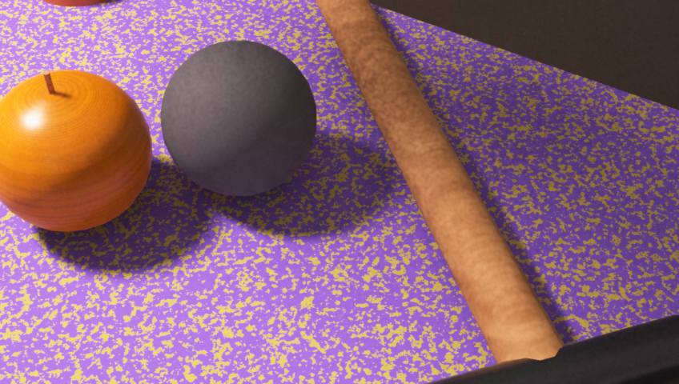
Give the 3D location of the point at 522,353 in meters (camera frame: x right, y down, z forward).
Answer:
(0.065, 0.057, 0.342)

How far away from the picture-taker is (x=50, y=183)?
1.229ft

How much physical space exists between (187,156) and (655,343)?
0.193 m

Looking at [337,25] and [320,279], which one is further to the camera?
[337,25]

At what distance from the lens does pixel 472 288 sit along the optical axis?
14.49 inches

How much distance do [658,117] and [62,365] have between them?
0.962ft

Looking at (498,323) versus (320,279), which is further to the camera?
(320,279)

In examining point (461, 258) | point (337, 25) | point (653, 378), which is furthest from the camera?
point (337, 25)

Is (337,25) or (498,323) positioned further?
(337,25)

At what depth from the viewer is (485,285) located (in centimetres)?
36.4

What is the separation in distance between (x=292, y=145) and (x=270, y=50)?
4.2 cm

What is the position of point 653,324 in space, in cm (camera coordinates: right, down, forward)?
(11.3, 4.8, 34.9)

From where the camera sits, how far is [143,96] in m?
0.479

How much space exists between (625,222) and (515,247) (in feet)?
0.168

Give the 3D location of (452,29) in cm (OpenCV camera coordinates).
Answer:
(9.6, -13.8, 82.1)

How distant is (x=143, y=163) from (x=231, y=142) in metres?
0.041

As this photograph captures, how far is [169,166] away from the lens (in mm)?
444

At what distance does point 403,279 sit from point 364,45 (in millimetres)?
128

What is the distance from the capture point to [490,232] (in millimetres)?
381

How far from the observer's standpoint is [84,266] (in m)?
0.403

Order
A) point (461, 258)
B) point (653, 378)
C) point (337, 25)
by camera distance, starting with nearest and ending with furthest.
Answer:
point (653, 378), point (461, 258), point (337, 25)

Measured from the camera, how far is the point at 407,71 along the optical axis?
45.6cm

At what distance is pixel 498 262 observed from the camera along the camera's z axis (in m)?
0.369
